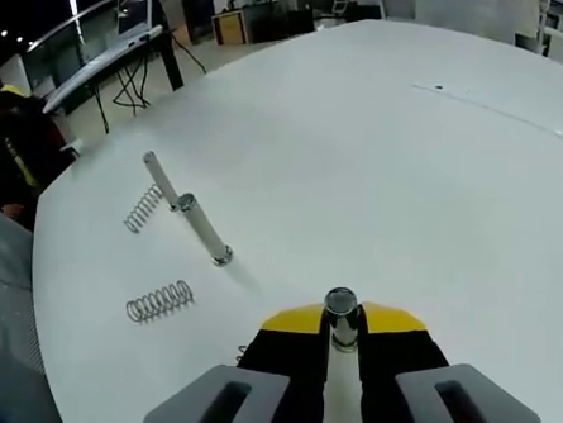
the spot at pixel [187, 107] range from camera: 43 cm
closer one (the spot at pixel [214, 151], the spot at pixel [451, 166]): The spot at pixel [451, 166]
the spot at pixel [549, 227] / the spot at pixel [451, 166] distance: 11 cm
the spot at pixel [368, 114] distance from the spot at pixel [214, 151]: 18 cm
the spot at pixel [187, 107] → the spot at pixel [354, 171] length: 34 cm
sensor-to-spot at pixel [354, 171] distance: 22 cm
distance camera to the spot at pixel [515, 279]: 12 cm
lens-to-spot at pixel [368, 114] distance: 28 cm
